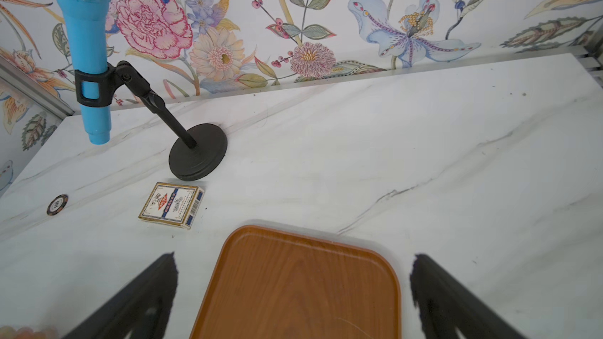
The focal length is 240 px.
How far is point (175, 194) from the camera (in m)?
0.392
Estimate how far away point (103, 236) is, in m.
0.403
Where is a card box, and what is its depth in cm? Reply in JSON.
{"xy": [172, 205], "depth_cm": 38.0}
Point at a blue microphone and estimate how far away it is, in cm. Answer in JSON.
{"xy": [81, 35], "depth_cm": 26.1}
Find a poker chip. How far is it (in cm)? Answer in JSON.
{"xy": [57, 204], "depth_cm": 47.6}
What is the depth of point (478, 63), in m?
0.447
